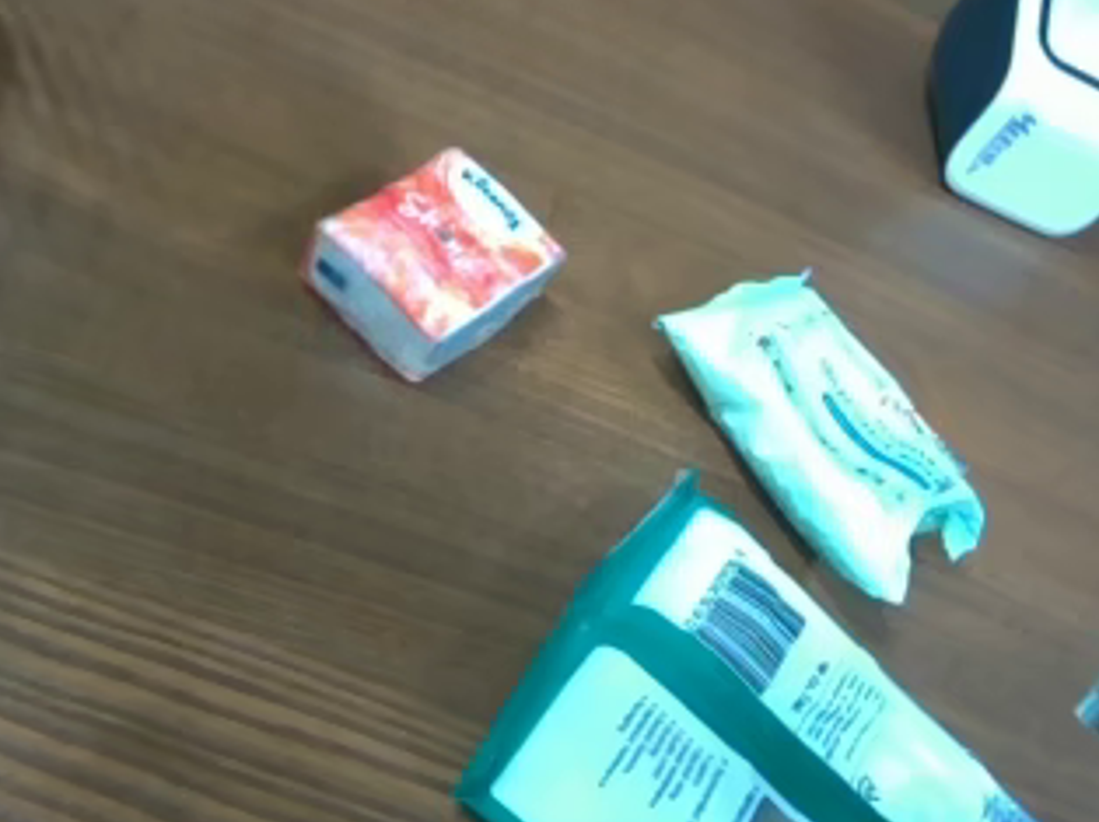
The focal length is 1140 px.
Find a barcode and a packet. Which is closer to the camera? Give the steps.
Barcode: at (743, 617), depth ≈ 31.8 cm
Packet: at (852, 463), depth ≈ 38.6 cm
Depths: 31.8 < 38.6
Closer: barcode
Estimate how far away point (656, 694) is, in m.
0.32
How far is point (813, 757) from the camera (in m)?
0.31
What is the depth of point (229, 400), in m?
0.33
